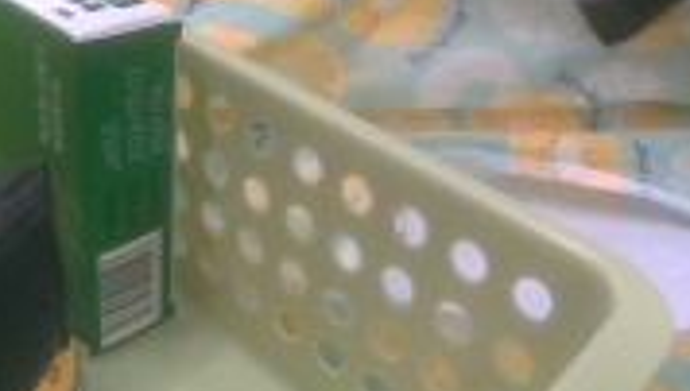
What's the camera's distance to the surface at (544, 346) (inches)? 6.4
From where the camera stands, is the surface at (129, 48) or the surface at (304, 63) closer? surface at (129, 48)
How much distance lies between the surface at (246, 156) and the surface at (544, 346), point to point (inches)? 3.3
Say whether the surface at (246, 156) is located less than 10 inches from the camera that shot this. Yep
